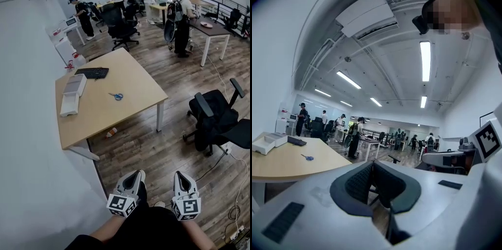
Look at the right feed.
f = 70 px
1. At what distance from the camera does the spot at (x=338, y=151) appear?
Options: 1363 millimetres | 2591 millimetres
2591 millimetres
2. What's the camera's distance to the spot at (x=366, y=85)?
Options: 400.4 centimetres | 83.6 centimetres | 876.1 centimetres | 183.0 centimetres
400.4 centimetres
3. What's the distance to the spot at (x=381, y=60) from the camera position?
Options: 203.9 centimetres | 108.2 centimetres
203.9 centimetres
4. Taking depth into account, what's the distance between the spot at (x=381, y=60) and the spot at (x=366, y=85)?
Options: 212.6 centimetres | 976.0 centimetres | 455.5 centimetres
212.6 centimetres
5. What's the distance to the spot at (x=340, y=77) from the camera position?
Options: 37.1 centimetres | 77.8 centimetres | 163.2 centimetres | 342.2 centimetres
342.2 centimetres
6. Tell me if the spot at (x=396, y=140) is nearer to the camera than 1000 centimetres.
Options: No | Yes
Yes
